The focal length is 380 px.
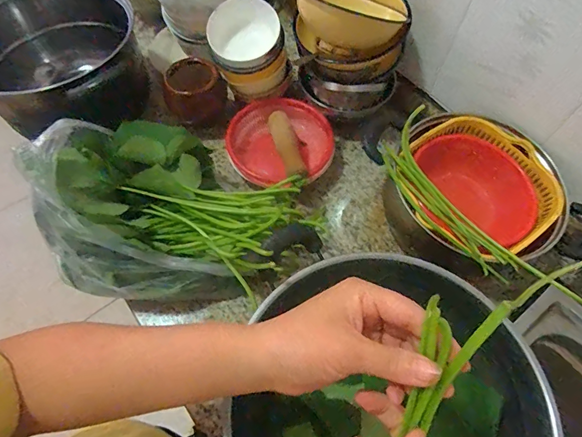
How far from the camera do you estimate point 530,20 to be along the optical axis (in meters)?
0.484

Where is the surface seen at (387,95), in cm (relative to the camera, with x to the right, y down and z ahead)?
(16.4, -20.9, 64.2)

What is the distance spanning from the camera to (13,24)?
67.5cm

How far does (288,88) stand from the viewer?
65.2 centimetres

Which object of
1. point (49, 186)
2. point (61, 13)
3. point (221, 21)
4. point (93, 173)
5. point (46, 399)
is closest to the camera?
point (46, 399)

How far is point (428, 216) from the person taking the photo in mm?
494

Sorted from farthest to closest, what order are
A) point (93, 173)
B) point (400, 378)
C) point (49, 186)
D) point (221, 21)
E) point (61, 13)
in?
point (61, 13) → point (221, 21) → point (93, 173) → point (49, 186) → point (400, 378)

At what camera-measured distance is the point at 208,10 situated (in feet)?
2.090

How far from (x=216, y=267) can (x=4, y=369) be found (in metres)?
0.267

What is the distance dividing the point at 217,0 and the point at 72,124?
0.311 m

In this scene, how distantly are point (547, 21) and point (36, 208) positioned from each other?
2.226 feet

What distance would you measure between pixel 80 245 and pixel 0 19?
0.484m

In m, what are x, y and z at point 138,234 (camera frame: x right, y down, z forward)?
(-0.194, 0.020, 0.488)

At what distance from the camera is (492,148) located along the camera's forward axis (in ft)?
1.874

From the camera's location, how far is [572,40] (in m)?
0.460

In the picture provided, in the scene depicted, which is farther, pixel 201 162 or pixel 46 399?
pixel 201 162

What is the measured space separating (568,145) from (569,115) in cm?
4.6

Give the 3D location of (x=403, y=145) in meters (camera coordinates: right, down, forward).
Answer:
(0.159, -0.104, 0.537)

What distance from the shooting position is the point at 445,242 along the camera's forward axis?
1.569 ft

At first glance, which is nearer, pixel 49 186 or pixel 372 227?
pixel 49 186

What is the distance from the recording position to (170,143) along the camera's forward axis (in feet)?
1.791

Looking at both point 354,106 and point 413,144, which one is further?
point 354,106

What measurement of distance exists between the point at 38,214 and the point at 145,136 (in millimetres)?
167
